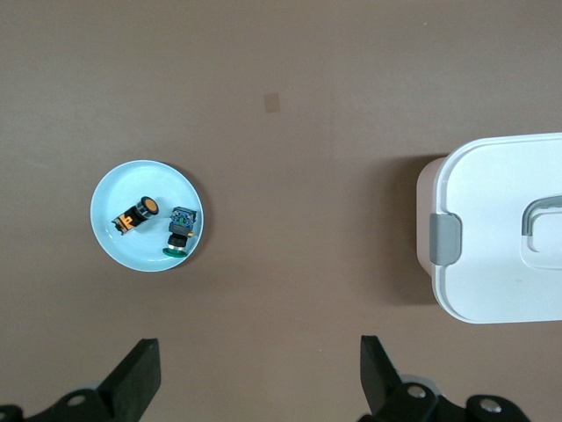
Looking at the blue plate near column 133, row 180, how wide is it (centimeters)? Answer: 18.5cm
